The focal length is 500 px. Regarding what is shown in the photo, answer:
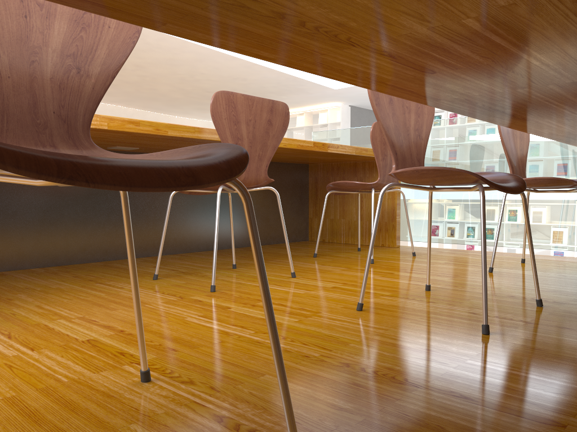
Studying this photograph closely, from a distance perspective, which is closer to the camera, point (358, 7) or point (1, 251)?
point (358, 7)

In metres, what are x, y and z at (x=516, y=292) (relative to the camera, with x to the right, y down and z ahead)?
(0.78, 0.26, 1.70)

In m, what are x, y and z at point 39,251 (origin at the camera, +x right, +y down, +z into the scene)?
(-1.13, 0.16, 2.27)

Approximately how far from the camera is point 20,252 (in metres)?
2.21

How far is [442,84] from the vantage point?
40.3 inches

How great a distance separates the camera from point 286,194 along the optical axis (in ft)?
11.3

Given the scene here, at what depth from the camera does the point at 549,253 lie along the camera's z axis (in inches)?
359

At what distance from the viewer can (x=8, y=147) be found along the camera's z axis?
412 millimetres

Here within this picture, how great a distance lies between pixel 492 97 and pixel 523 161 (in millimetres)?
1286

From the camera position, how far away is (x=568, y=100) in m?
1.20

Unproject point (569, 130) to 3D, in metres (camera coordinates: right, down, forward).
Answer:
(0.98, -0.30, 1.74)

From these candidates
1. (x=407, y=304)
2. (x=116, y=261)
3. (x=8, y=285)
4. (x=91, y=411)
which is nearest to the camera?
(x=91, y=411)

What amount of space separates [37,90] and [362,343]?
803mm

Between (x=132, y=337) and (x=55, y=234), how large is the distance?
1.38 meters

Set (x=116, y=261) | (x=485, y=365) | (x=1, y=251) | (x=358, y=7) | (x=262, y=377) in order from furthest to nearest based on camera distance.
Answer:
1. (x=116, y=261)
2. (x=1, y=251)
3. (x=485, y=365)
4. (x=262, y=377)
5. (x=358, y=7)

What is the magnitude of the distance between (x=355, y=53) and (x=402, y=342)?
644 mm

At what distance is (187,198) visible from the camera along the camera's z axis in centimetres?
285

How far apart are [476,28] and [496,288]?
1297 mm

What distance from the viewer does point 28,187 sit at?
7.31ft

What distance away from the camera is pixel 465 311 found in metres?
1.42

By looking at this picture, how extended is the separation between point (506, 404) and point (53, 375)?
78 cm

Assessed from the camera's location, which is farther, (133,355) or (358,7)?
(133,355)

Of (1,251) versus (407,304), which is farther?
(1,251)
